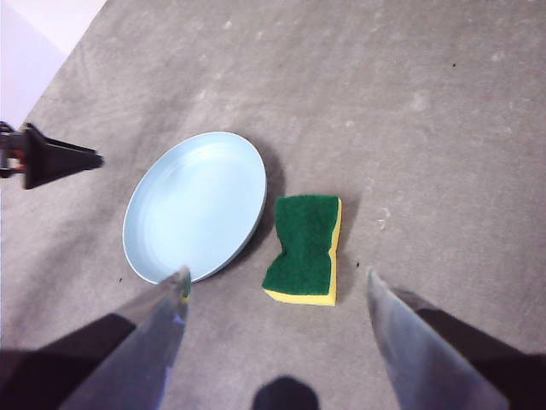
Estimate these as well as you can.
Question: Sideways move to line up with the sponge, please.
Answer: 0.019 m to the right

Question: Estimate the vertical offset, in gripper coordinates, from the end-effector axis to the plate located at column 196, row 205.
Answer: 0.101 m down

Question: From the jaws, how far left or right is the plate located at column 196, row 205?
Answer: 0.102 m to the left

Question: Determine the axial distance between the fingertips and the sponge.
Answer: 0.184 m

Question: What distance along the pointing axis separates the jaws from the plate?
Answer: 0.326 m

